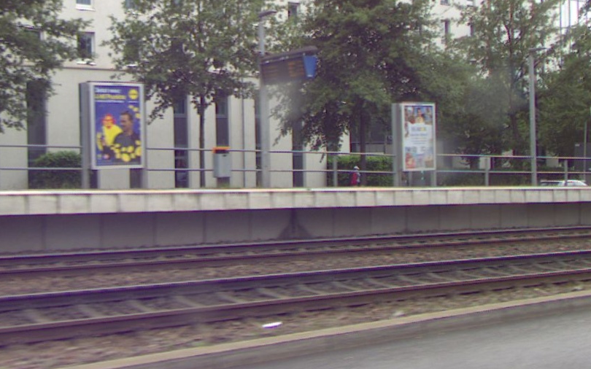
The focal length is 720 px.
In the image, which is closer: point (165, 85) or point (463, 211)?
point (463, 211)

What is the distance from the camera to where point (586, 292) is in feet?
27.4

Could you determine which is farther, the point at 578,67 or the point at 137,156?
the point at 578,67

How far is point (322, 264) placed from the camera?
11755mm

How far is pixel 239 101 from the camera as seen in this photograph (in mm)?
41921

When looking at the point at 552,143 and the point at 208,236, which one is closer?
the point at 208,236

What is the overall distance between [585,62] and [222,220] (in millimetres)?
32571

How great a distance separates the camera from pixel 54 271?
9880mm

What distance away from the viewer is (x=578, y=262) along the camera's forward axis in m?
13.5

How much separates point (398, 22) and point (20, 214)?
987 inches

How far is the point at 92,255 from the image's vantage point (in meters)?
11.9

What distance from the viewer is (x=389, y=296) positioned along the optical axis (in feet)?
30.0

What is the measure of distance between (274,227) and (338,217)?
1889mm

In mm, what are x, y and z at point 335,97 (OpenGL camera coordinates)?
(1720, 3776, -33366)

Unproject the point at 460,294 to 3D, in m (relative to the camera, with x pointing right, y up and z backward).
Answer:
(1.72, -1.14, -8.42)

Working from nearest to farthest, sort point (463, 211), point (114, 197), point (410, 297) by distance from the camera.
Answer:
point (410, 297) → point (114, 197) → point (463, 211)

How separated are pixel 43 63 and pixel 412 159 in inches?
605

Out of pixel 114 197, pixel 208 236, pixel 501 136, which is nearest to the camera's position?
pixel 114 197

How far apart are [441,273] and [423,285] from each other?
1730 millimetres

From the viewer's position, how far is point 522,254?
13.7 metres

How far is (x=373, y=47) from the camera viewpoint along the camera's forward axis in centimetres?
3516

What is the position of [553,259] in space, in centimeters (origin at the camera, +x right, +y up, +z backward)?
(424, -120, -1348)

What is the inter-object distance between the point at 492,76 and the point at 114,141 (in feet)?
102
